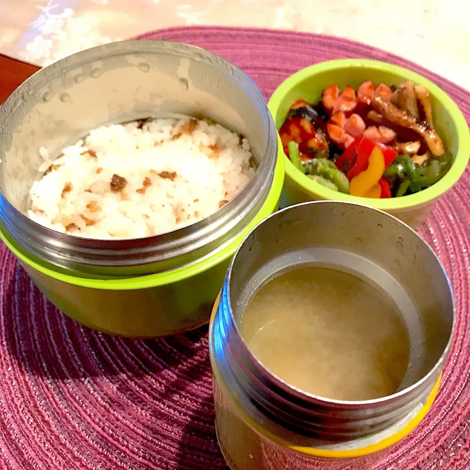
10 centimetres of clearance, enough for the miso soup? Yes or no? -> yes
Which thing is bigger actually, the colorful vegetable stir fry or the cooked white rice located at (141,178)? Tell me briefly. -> bigger is the cooked white rice
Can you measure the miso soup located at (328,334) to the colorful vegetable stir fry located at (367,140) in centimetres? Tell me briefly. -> Close to 12.4 centimetres.
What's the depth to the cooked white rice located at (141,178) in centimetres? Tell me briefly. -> It's 35.0 centimetres away.
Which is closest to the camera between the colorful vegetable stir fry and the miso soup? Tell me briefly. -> It's the miso soup.
